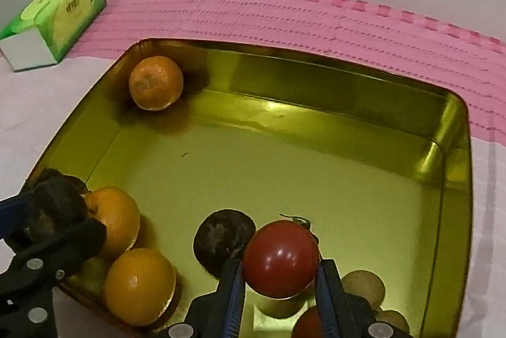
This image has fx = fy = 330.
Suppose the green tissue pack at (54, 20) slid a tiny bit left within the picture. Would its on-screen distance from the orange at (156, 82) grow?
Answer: yes
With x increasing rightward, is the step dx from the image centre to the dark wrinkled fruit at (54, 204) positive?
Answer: no
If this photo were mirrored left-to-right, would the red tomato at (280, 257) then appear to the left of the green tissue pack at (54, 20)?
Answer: yes
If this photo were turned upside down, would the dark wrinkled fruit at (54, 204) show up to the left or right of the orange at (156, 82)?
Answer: right
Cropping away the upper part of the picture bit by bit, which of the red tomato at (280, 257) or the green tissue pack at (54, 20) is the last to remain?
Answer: the red tomato
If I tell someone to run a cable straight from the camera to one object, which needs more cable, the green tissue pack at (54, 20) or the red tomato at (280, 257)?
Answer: the green tissue pack
